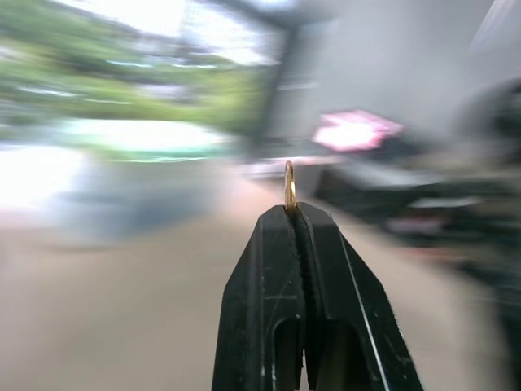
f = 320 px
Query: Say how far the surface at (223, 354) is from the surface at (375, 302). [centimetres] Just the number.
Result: 3.0
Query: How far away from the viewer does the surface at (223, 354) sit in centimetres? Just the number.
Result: 5.6
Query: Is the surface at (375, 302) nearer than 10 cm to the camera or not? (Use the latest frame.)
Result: yes
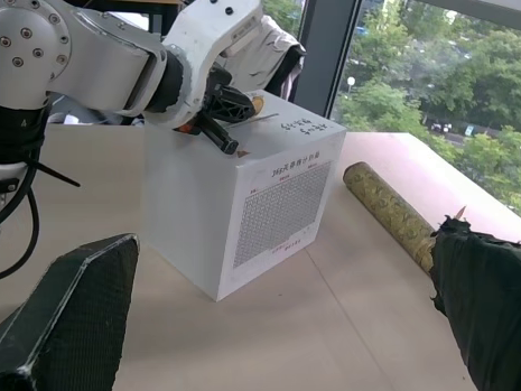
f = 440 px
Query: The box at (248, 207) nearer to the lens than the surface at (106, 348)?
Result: no
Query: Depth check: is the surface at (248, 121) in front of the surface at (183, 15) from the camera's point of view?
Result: no
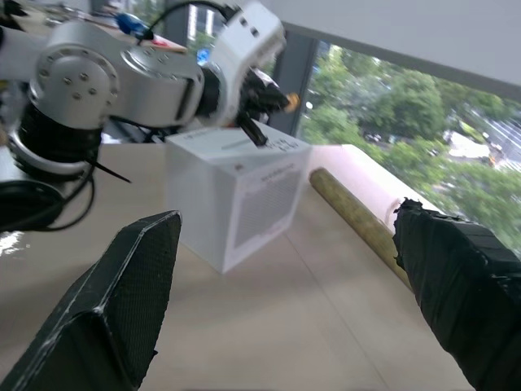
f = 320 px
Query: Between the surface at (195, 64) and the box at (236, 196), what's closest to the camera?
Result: surface at (195, 64)
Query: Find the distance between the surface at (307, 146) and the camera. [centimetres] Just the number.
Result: 44.4
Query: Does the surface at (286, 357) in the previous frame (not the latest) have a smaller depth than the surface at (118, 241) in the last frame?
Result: no
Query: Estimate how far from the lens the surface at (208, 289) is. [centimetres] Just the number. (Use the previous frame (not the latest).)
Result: 40.5
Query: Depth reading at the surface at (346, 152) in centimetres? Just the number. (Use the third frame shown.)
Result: 84.6
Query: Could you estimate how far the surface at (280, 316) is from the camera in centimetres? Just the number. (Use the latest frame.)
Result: 37.4
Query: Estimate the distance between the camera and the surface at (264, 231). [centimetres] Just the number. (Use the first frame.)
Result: 7.6
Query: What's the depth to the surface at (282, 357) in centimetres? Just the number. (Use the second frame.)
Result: 37.2
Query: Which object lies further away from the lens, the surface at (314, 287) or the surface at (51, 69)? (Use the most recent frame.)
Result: surface at (314, 287)
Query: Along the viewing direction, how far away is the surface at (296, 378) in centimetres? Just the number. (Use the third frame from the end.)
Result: 6.1
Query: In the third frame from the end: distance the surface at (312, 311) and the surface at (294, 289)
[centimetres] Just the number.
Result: 0.6
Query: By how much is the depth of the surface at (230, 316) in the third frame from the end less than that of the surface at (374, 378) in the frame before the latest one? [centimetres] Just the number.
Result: 30.8
